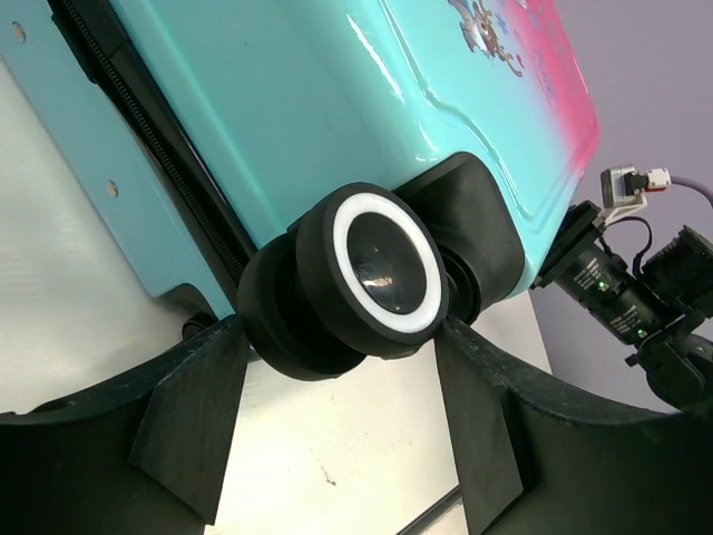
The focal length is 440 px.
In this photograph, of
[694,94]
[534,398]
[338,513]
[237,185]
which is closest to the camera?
[534,398]

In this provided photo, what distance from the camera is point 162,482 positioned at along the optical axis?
8.3 centimetres

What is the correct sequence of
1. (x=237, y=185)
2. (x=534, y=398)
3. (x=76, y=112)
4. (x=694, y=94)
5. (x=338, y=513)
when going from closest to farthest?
1. (x=534, y=398)
2. (x=237, y=185)
3. (x=76, y=112)
4. (x=338, y=513)
5. (x=694, y=94)

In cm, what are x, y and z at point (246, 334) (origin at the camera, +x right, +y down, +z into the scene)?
(-3.6, 1.9, 13.8)

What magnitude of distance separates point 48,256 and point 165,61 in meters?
0.15

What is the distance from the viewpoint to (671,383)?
40.1 cm

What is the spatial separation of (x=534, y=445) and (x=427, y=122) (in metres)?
0.12

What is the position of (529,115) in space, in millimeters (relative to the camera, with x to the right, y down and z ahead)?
(102, -95, 259)

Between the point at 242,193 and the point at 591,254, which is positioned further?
the point at 591,254

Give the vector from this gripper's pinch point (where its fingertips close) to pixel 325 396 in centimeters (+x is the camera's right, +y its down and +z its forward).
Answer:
(-2.4, 9.1, 23.1)

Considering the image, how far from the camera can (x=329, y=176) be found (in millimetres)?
164

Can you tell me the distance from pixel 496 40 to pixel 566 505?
10.03 inches

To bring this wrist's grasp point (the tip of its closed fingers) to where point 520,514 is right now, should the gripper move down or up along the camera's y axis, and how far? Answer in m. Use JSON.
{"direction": "down", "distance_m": 0.025}

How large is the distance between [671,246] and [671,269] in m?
0.02

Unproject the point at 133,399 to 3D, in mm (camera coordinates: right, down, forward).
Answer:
(-40, 22, 77)

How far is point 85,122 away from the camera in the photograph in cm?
24.3

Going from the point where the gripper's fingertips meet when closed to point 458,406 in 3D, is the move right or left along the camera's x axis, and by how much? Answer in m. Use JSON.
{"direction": "right", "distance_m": 0.032}

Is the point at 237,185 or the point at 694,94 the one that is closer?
the point at 237,185

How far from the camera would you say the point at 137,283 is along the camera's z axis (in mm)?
291

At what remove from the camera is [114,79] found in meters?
0.20

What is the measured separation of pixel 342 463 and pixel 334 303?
0.983ft

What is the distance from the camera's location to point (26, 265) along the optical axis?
0.25 metres

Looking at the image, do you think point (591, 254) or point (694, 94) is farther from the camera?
point (694, 94)

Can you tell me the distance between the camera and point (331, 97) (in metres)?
0.15

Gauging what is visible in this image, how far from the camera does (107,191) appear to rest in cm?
25.5

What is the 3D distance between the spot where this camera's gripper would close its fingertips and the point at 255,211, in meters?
0.07

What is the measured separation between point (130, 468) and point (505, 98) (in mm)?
234
